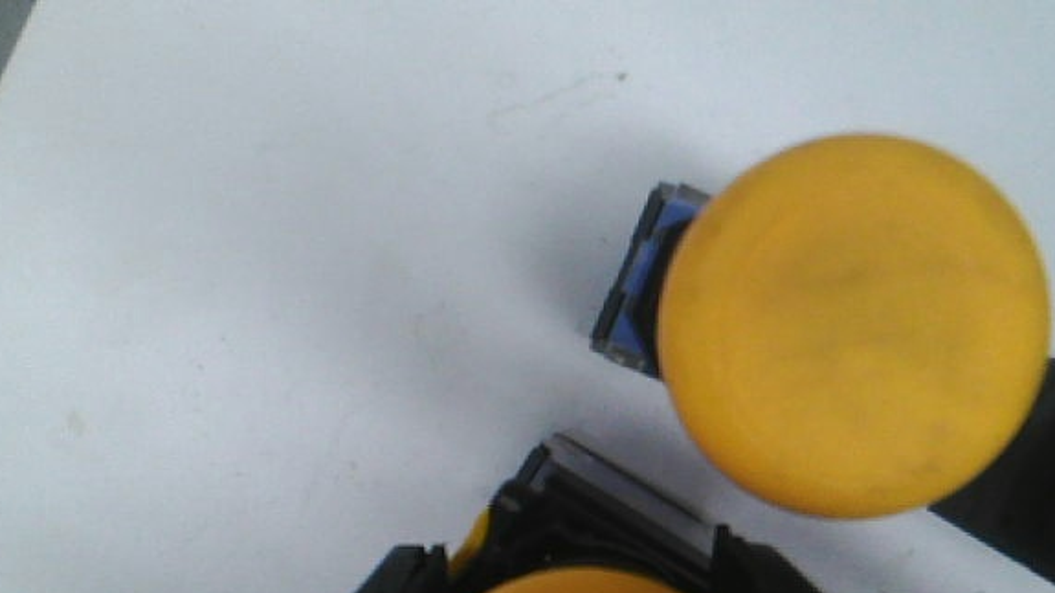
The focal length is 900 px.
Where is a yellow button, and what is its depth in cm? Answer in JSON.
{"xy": [854, 325], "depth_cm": 8.6}
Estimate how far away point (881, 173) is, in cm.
8.5
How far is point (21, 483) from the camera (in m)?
0.16
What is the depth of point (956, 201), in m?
0.09
